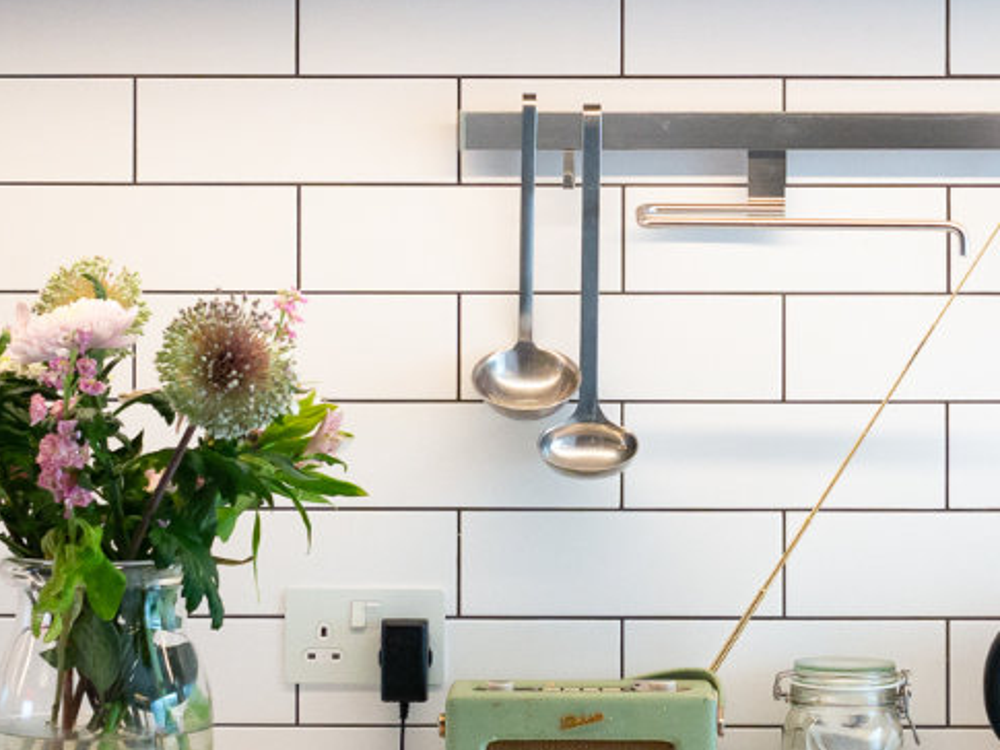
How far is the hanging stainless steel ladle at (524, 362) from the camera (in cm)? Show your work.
Endpoints: (524, 96), (524, 419)
Real size ~ 28.6 cm
Apparent size = 419 - 96 = 323 px
Focal length ~ 1980 px
Depth = focal length * real size / apparent size = 1980 * 28.6 / 323 = 175.3 cm
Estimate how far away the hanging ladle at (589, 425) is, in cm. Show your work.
Endpoints: (587, 106), (587, 477)
Real size ~ 32.6 cm
Apparent size = 477 - 106 = 371 px
Depth = focal length * real size / apparent size = 1980 * 32.6 / 371 = 174.0 cm
